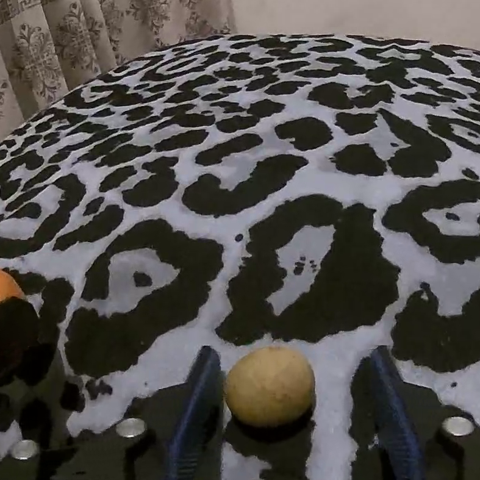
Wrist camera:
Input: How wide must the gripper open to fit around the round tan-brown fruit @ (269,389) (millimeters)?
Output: About 27mm.
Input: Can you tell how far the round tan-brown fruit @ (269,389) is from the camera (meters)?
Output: Close to 0.104m.
